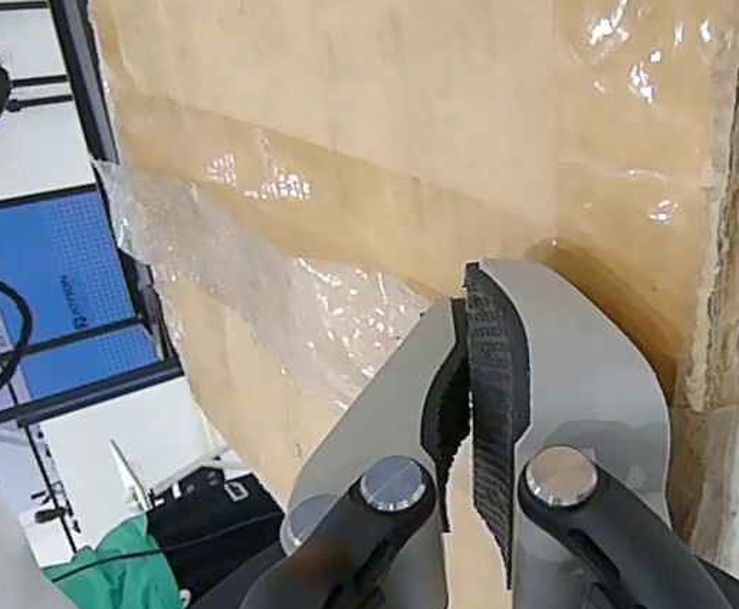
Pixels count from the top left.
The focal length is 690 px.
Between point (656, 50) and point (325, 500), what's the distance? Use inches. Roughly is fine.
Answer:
About 3 in.
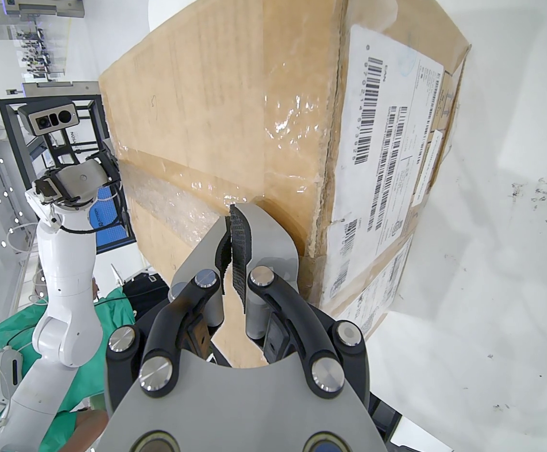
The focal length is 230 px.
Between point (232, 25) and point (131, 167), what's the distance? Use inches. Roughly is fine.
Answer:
About 8 in.
